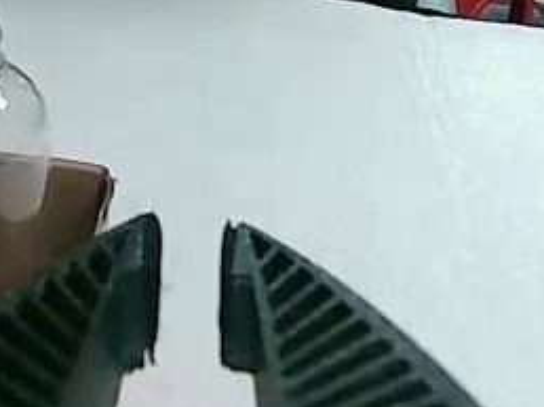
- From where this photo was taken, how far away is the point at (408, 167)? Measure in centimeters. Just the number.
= 39.7
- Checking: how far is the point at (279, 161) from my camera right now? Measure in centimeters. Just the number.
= 38.8
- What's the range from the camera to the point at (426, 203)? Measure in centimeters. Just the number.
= 38.1
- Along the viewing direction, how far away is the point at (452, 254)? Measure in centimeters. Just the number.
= 36.0
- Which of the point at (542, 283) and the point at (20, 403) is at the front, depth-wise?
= point at (20, 403)
